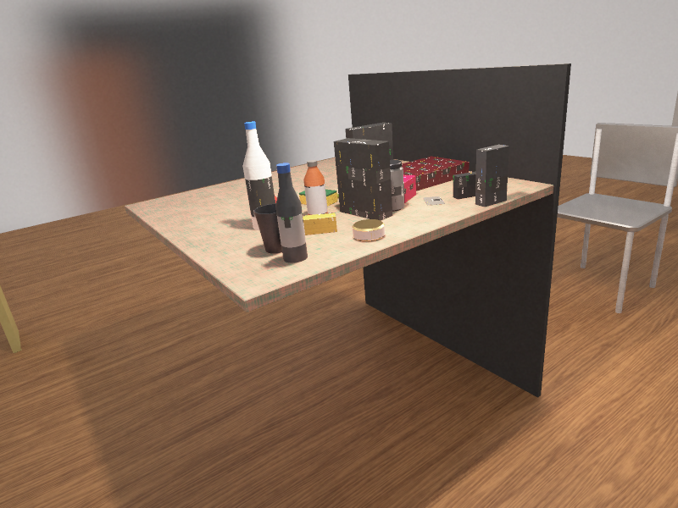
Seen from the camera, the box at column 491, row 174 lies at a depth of 4.5 ft.
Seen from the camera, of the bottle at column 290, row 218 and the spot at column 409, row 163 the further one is the spot at column 409, row 163.
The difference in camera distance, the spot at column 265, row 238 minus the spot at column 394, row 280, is -4.0 ft.
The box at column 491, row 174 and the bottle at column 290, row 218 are 2.1 ft apart.
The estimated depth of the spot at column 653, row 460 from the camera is 5.0 ft.
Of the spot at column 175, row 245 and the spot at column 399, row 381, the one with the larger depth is the spot at column 399, row 381.
